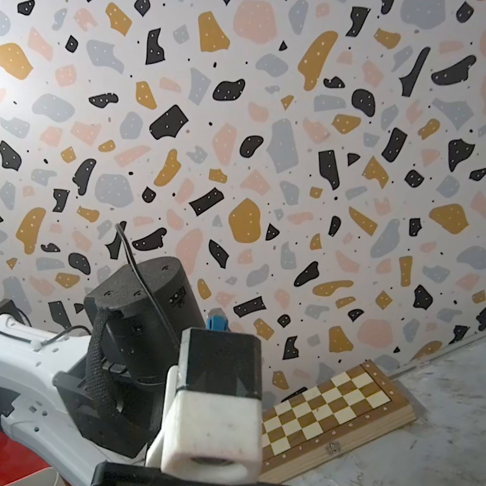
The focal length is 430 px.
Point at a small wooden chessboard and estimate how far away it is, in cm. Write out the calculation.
Pixel: (351, 409)
Edge pixels: (310, 388), (340, 453)
Apparent size = √((340 − 310)² + (453 − 388)²) = 72 px
Physical size ≈ 11.3 cm
Depth = focal length × physical size ÷ apparent size = 430 × 11.3 ÷ 72 = 67.5 cm
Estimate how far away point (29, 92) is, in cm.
63.5
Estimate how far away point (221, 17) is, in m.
0.601
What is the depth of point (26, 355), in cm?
39.6
